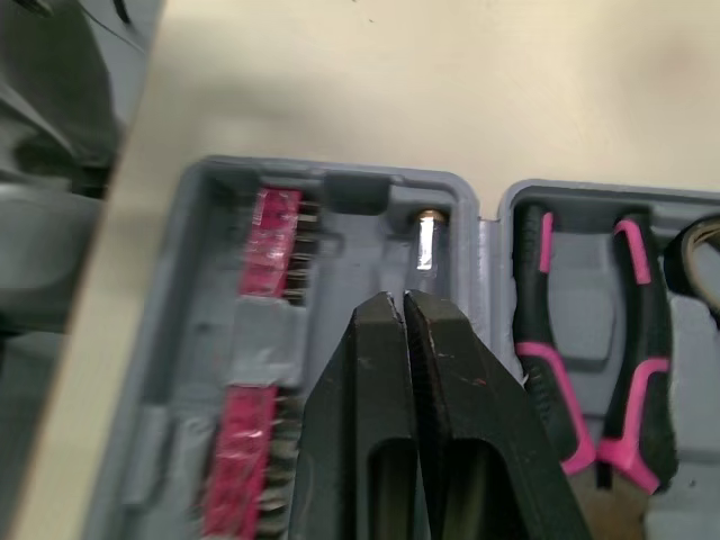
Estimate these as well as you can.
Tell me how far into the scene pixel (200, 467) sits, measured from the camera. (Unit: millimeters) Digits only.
143
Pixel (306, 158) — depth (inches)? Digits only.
7.8
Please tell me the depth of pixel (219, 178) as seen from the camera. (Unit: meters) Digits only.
0.178
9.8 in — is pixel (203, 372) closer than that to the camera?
yes
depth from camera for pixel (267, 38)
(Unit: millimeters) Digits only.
227
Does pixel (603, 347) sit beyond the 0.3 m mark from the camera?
no
